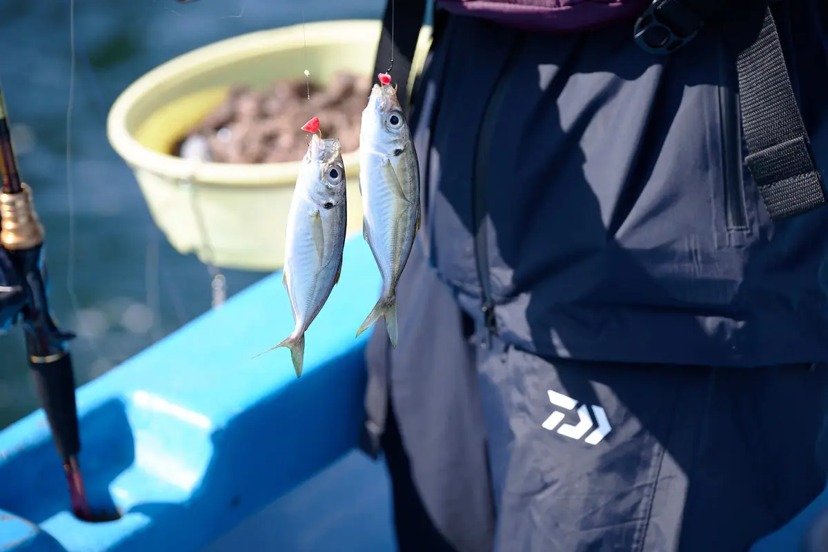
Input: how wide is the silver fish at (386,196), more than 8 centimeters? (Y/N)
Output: N.
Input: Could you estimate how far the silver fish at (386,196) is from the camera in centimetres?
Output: 78.2 centimeters.
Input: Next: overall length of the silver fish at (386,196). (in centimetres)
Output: 16.4 centimeters.
